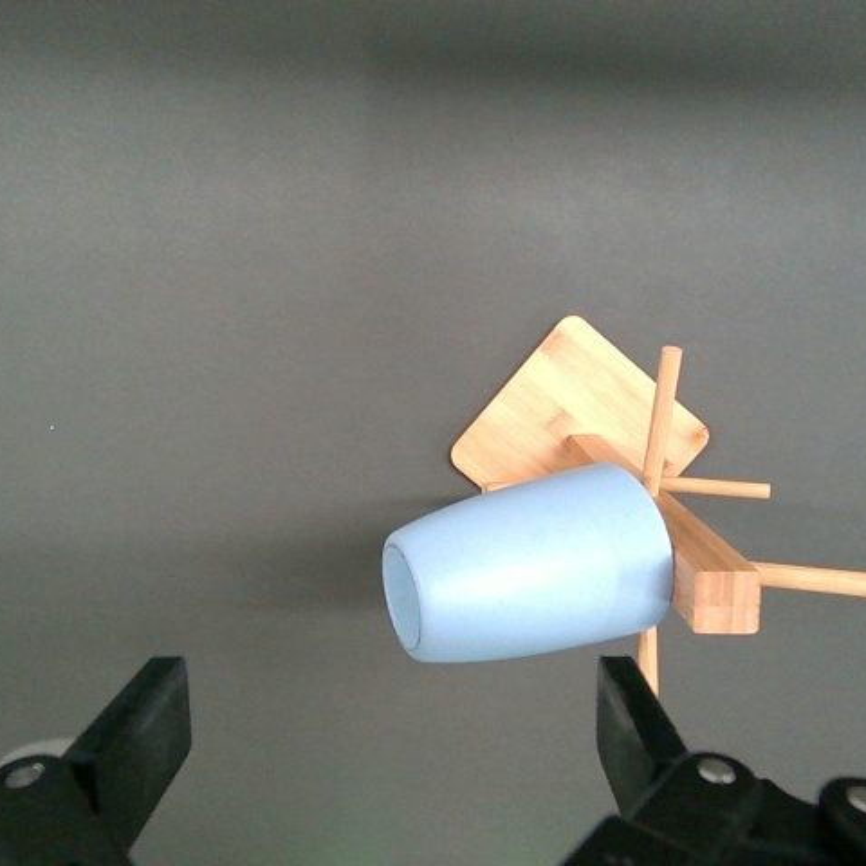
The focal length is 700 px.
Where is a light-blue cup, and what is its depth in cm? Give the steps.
Location: (551, 563)
Edge pixels: (388, 605), (666, 536)
Apparent size = √((666 − 388)² + (605 − 536)²) = 286 px
True size ≈ 12.6 cm
Distance = focal length × true size ÷ apparent size = 700 × 12.6 ÷ 286 = 30.8 cm
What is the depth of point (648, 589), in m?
0.29
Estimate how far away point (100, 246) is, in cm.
58.6
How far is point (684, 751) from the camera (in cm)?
11.6
